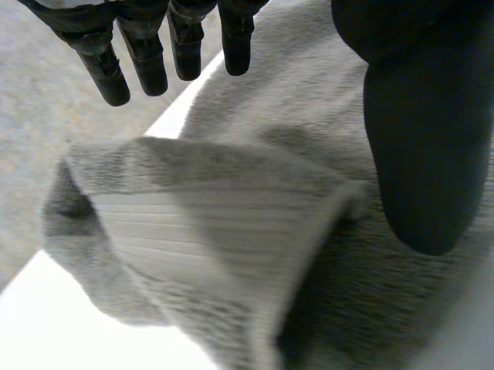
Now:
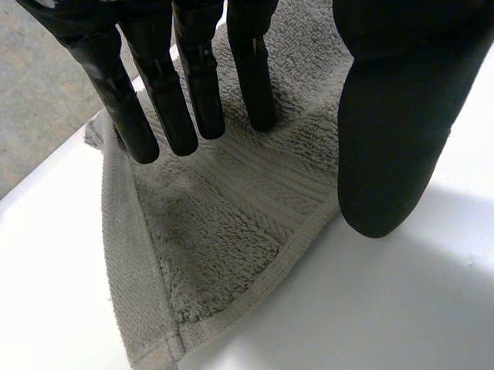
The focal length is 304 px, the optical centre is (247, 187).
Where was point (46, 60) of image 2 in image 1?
[33, 160]
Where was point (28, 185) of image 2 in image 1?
[20, 283]
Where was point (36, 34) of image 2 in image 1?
[22, 139]
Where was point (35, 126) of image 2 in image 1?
[27, 221]
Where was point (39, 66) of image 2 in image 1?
[27, 166]
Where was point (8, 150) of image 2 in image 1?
[3, 247]
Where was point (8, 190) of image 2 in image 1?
[6, 284]
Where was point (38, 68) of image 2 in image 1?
[26, 169]
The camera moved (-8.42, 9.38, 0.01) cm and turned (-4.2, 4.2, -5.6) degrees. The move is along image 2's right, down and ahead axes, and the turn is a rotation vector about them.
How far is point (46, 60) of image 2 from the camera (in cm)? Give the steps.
Match in image 1: (33, 160)
Lens distortion: small
Without the rotation = (33, 160) rotated by (4.2, -4.2, 5.6) degrees = (0, 112)
Disparity in y = 112 - 60 = 52 px
Pixels from centre = 112 - 187 = -75 px
Depth = (focal length * move down - pixels from centre * move ahead) / disparity = (304 * 9.38 - (-75) * 0.01) / 52 = (2851.52 - (-0.75)) / 52 = 2852.27 / 52 = 54.9 cm
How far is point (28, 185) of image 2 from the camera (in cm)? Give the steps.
Match in image 1: (20, 283)
Lens distortion: small
Without the rotation = (20, 283) rotated by (4.2, -4.2, 5.6) degrees = (-20, 240)
Disparity in y = 240 - 185 = 55 px
Pixels from centre = 240 - 187 = 53 px
Depth = (focal length * move down - pixels from centre * move ahead) / disparity = (304 * 9.38 - 53 * 0.01) / 55 = (2851.52 - 0.53) / 55 = 2850.99 / 55 = 51.8 cm
